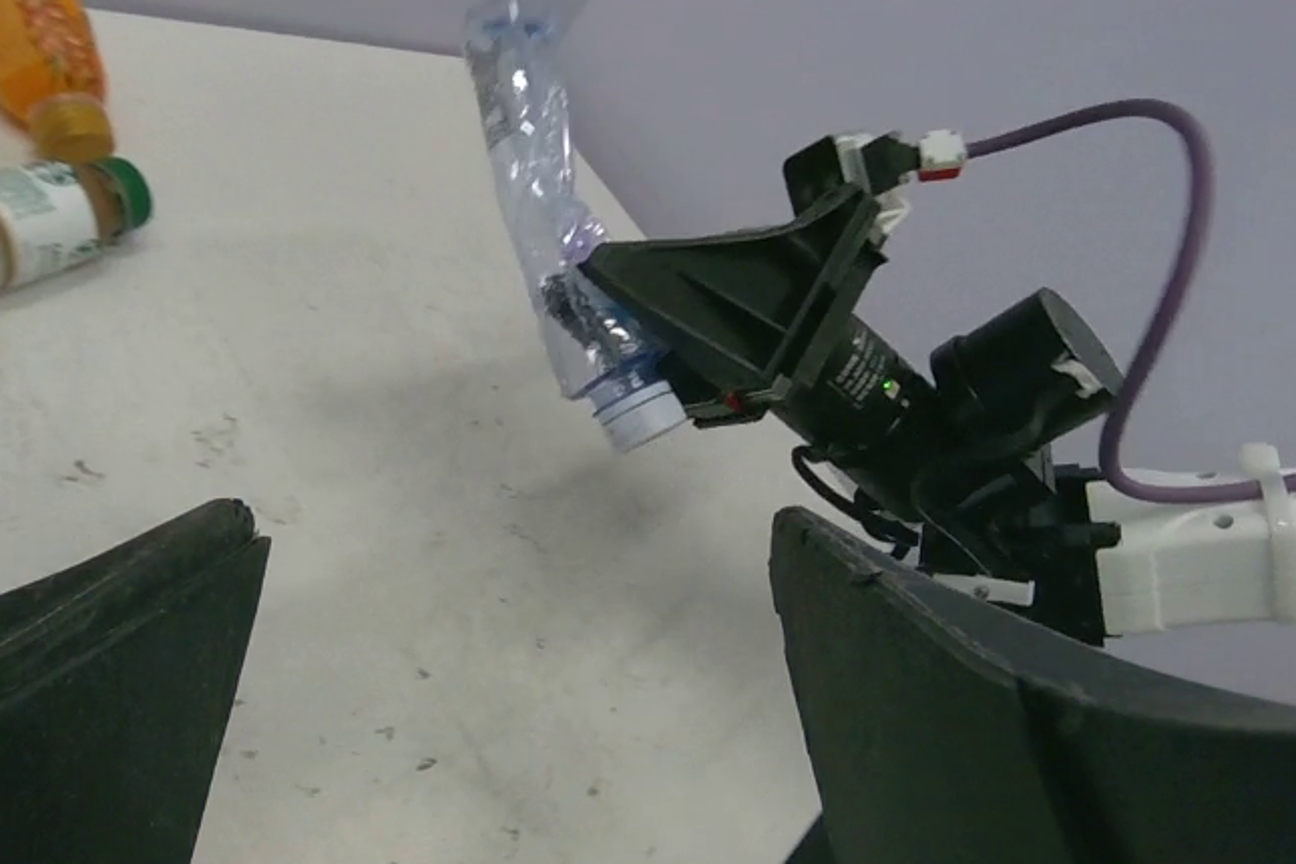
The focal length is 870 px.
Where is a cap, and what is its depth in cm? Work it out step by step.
Pixel: (67, 119)
Edge pixels: (37, 141), (105, 118)
Size in the image = √((105 − 37)² + (141 − 118)²) = 72 px
True size ≈ 3.8 cm
Depth = focal length × true size / size in the image = 870 × 3.8 / 72 = 45.9 cm
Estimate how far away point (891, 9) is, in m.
0.727
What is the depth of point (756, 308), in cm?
34.7
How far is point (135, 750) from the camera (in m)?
0.105
